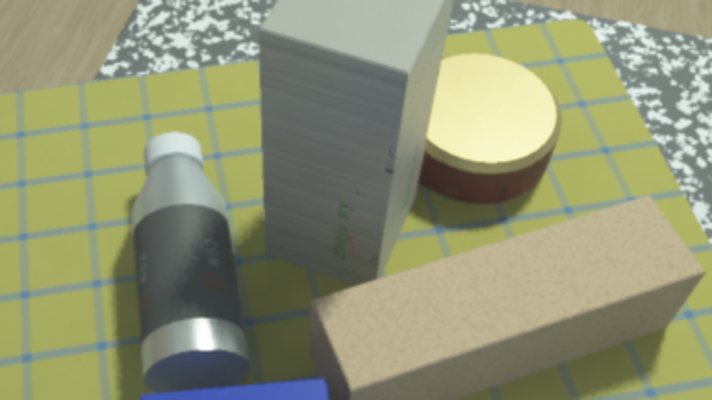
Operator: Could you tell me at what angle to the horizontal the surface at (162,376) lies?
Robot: 90°
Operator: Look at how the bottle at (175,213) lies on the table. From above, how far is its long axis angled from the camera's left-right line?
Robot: 78°
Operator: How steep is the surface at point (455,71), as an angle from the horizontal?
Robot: 0°
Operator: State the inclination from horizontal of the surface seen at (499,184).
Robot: 90°
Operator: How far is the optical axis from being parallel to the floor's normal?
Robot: 37°
